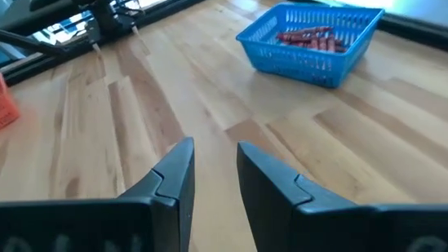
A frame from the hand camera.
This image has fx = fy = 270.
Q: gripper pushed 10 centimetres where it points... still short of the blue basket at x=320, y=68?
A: yes
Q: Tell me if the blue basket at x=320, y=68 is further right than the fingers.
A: yes
